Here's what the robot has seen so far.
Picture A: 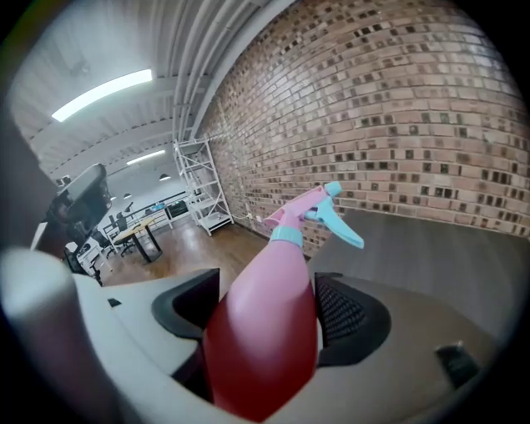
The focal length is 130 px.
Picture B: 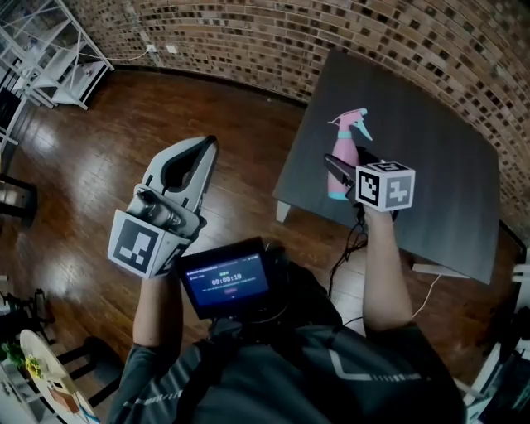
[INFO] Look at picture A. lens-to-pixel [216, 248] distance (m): 1.98
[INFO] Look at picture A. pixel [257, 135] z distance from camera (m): 1.14
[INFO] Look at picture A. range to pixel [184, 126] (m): 2.39
